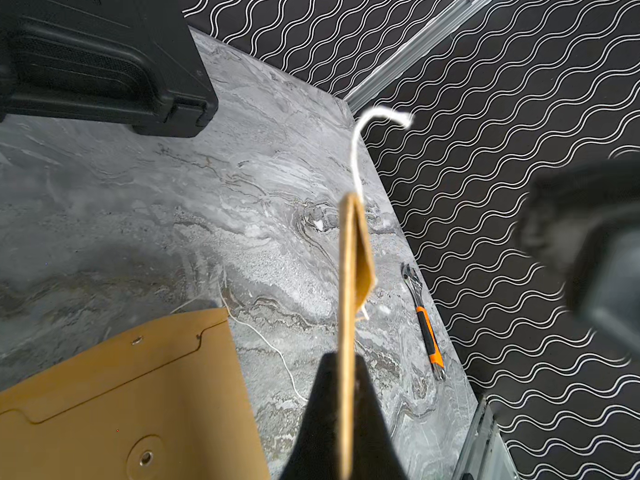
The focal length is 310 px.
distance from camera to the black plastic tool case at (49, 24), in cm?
About 22.0 cm.
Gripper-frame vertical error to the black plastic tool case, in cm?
9.4 cm up.
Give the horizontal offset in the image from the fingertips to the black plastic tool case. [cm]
21.3 cm to the left.
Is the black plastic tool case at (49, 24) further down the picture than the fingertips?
No.
